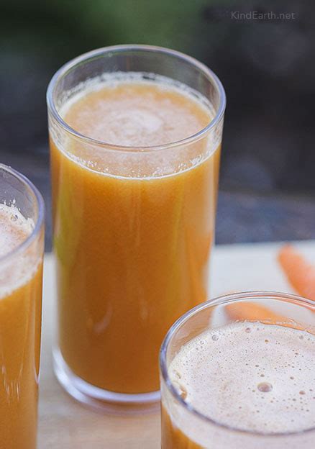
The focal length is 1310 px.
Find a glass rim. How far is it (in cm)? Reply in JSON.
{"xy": [144, 50], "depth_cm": 52.4}
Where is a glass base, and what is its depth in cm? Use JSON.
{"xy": [100, 393], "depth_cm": 53.2}
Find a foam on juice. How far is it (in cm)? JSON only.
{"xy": [136, 110], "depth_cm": 51.3}
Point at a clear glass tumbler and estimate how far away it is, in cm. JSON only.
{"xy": [128, 227], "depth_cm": 48.5}
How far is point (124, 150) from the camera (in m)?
0.469
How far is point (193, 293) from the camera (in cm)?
52.0
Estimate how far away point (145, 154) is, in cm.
47.2
